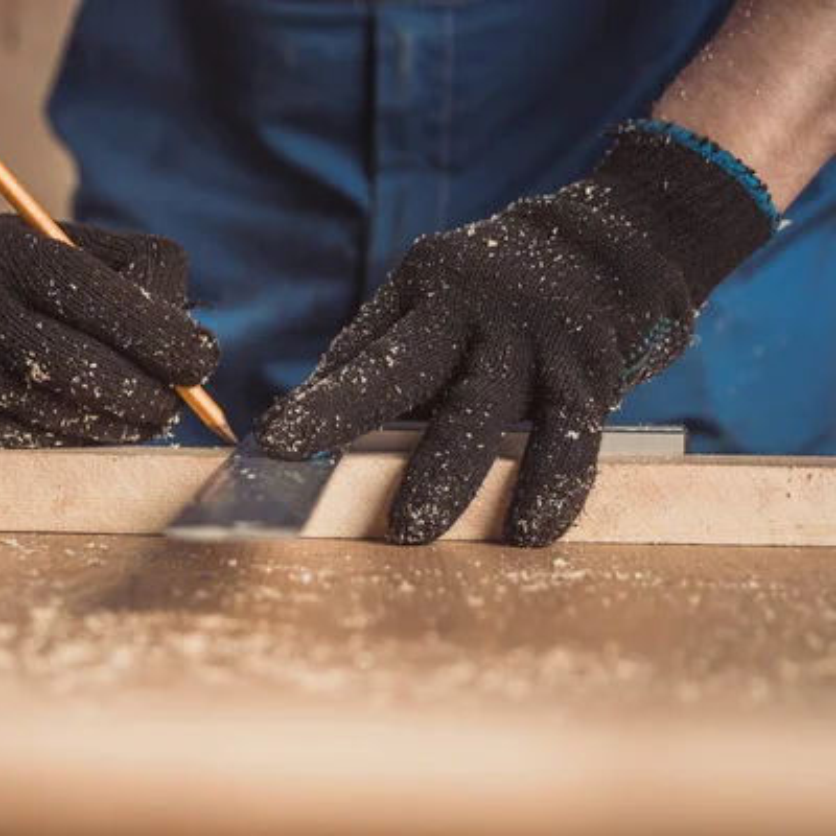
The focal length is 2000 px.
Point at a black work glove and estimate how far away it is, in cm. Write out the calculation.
Pixel: (533, 331)
Endpoints: (279, 456), (747, 168)
Size in pixels = √((747 - 279)² + (456 - 168)²) = 550 px
Physical size ≈ 18.6 cm
Depth = focal length · physical size / size in pixels = 2000 · 18.6 / 550 = 67.6 cm
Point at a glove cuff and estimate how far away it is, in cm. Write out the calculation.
Pixel: (688, 199)
Endpoints: (613, 130), (749, 256)
Size in pixels = √((749 - 613)² + (256 - 130)²) = 185 px
Physical size ≈ 6.6 cm
Depth = focal length · physical size / size in pixels = 2000 · 6.6 / 185 = 71.4 cm
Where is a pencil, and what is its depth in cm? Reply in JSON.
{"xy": [34, 216], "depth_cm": 73.0}
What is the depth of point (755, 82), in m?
0.73
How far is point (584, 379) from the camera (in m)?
0.67
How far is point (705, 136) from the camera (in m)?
0.72
